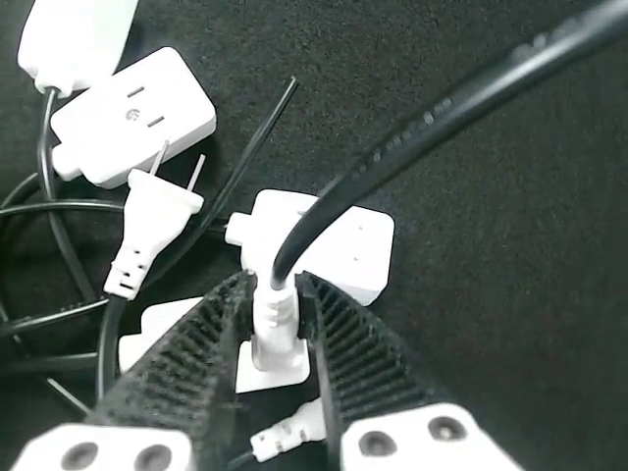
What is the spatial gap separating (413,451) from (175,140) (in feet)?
0.382

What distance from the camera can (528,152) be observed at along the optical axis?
0.189 m

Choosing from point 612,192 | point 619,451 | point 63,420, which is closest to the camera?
point 63,420

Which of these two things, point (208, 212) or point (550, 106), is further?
point (550, 106)

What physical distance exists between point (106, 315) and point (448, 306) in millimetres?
116

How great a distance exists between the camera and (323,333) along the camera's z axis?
0.106m

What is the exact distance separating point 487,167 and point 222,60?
116mm

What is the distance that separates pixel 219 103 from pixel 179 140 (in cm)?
3.2

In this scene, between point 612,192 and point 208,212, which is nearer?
point 208,212

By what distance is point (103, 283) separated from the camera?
14.7 cm

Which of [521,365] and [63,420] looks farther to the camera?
[521,365]

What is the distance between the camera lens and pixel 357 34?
0.635 ft

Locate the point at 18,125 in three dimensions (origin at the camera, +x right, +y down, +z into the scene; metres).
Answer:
(-0.103, -0.037, 0.159)

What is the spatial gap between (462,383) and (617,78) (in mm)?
165

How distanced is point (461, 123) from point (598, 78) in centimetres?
19.6

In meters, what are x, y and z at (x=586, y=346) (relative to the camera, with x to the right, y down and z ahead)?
(0.104, 0.044, 0.168)

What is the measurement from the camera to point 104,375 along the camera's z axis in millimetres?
128

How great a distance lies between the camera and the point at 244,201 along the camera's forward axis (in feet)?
0.536

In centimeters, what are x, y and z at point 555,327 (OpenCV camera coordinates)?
(9.3, 3.7, 16.8)

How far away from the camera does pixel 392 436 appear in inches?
2.99

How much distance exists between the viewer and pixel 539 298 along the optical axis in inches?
6.71

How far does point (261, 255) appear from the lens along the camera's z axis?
14.1 cm

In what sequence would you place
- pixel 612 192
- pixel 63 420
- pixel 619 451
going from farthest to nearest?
pixel 612 192, pixel 619 451, pixel 63 420
